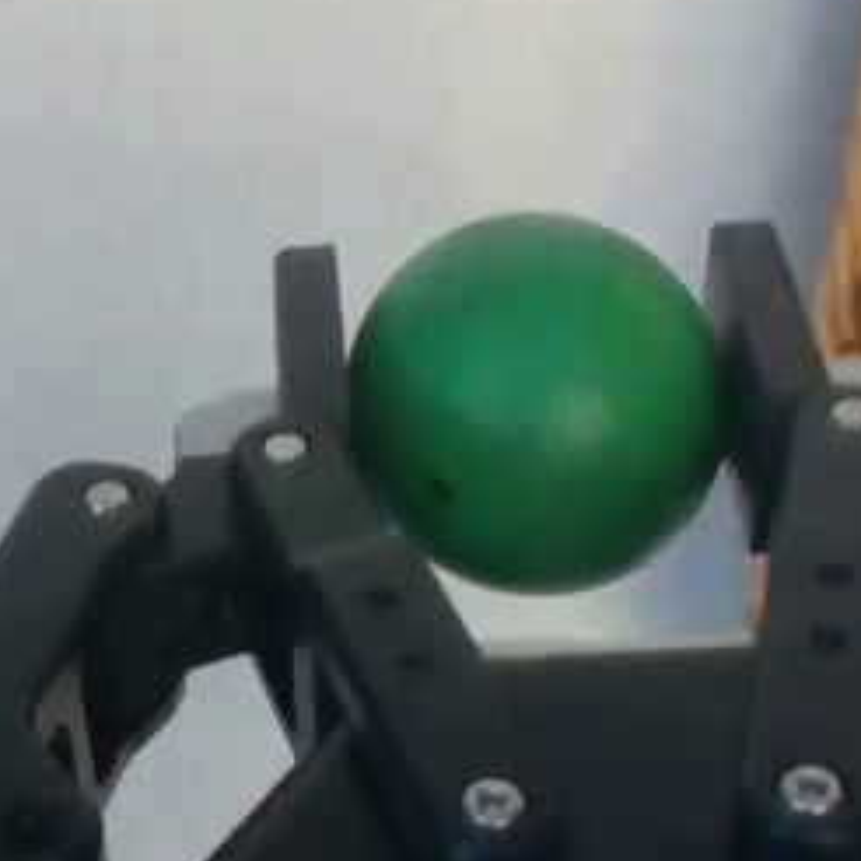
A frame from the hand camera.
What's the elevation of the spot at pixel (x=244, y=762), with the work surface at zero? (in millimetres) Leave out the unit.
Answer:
0
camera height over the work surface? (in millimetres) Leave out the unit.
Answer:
421
